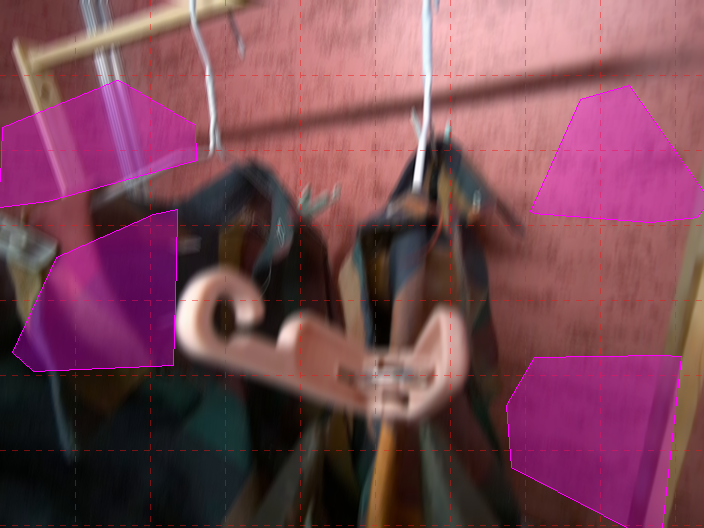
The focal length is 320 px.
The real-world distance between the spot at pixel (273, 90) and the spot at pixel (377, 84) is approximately 16.6 centimeters.
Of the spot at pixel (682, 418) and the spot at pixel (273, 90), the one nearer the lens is the spot at pixel (682, 418).
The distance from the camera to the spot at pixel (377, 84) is 38.6 centimeters.
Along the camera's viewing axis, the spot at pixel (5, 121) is 53.8 centimeters out.
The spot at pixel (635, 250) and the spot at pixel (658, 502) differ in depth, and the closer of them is the spot at pixel (658, 502).
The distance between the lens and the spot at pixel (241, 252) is 32.2 centimeters.
